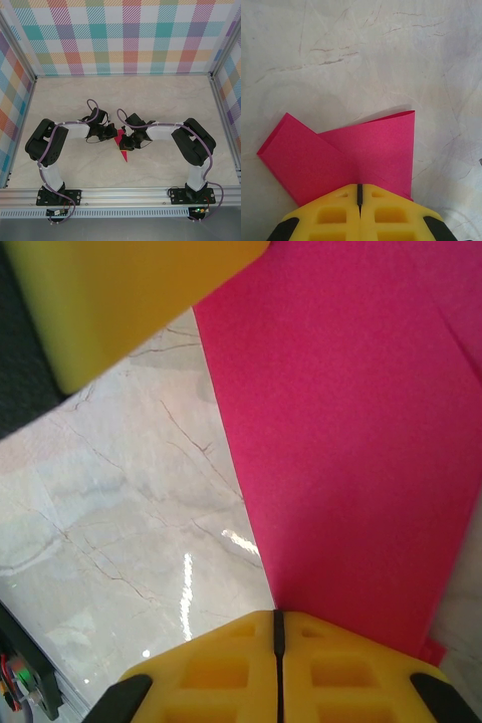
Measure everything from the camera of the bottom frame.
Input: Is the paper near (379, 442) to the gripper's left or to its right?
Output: right
